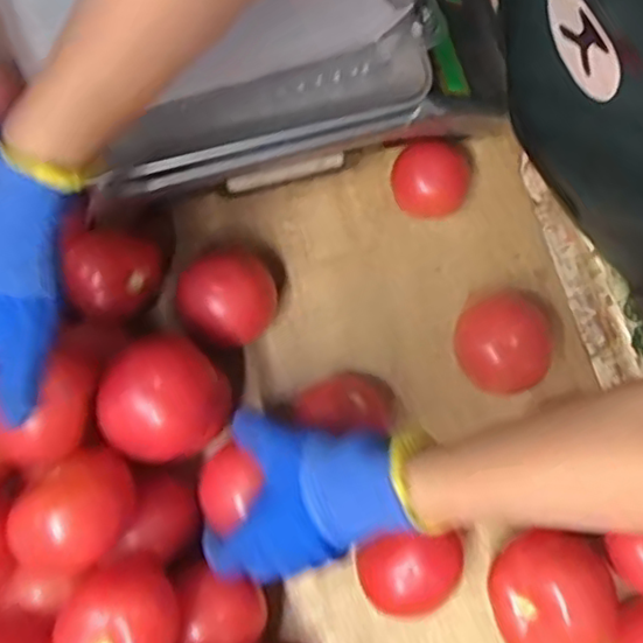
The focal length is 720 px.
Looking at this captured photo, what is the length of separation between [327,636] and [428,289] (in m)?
0.24

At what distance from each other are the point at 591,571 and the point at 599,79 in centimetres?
30.3

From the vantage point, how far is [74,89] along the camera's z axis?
30.9cm

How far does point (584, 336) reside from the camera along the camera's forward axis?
1.802 feet

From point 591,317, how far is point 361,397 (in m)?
0.19

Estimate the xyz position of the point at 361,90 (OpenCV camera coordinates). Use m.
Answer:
(0.027, -0.155, 0.454)

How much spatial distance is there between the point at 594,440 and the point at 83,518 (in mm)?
280

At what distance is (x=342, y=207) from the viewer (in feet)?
1.86

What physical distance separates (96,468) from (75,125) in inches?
8.40

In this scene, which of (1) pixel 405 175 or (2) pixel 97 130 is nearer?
(2) pixel 97 130

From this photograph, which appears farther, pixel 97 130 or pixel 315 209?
pixel 315 209

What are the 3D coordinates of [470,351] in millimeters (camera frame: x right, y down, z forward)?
(107, 16, 509)

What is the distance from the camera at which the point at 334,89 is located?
458mm

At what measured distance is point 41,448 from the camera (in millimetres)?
466

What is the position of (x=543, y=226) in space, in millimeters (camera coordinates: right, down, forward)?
(180, -78, 558)

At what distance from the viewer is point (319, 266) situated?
0.56m

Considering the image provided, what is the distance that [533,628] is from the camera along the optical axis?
482 millimetres

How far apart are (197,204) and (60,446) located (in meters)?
0.20

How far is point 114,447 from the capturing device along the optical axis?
1.534 feet

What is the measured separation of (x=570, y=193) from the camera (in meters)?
0.46
